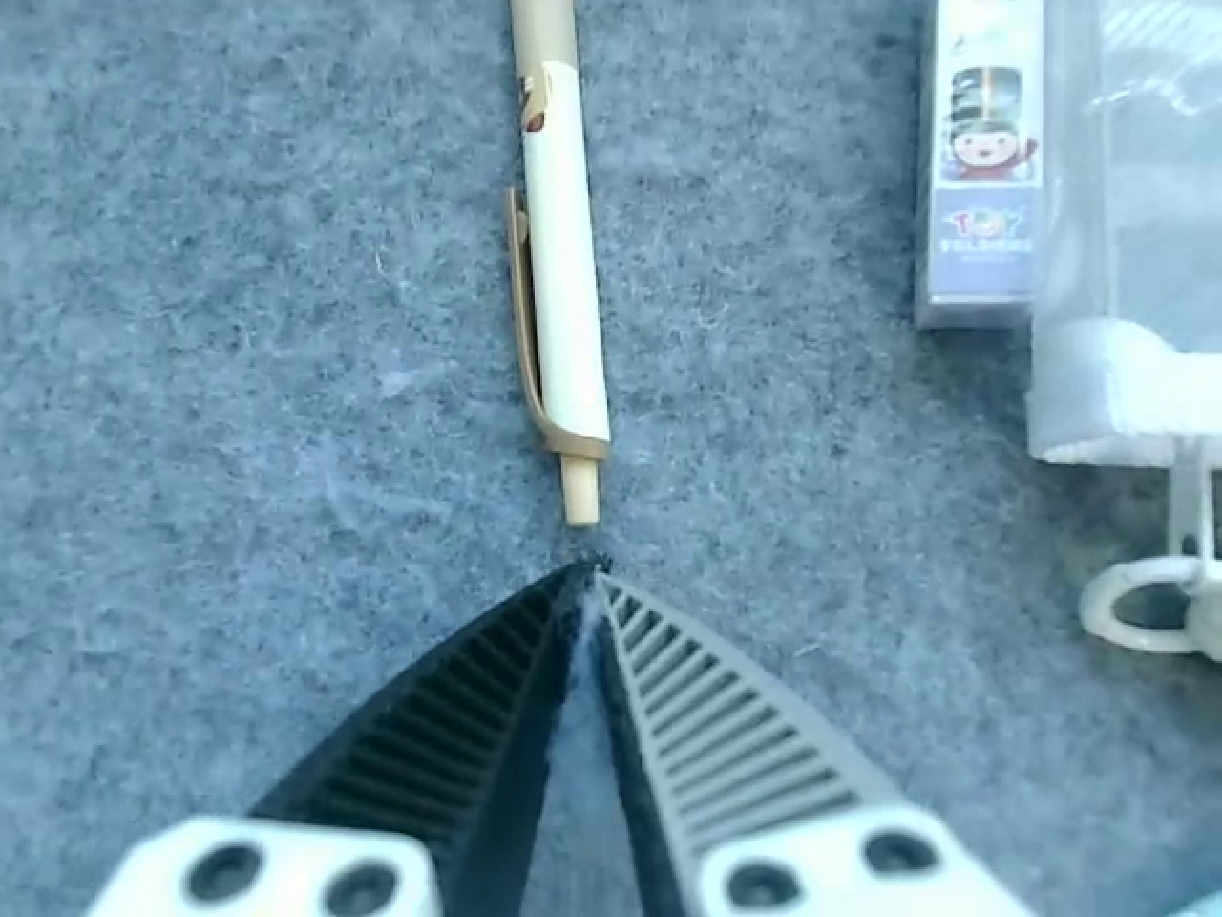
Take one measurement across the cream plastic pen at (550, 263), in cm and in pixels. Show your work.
Actual size ≈ 1.5 cm
Edge pixels: (511, 267), (594, 259)
Size in the image = √((594 - 511)² + (267 - 259)²) = 83 px
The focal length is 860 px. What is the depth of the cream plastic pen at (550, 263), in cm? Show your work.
Depth = focal length × actual size / size in the image = 860 × 1.5 / 83 = 15.5 cm
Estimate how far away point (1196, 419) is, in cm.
10.9
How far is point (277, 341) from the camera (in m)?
0.159
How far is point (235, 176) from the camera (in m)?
0.164
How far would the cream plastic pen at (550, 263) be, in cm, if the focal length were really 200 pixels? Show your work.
Depth = focal length × actual size / size in the image = 200 × 1.5 / 83 = 3.6 cm
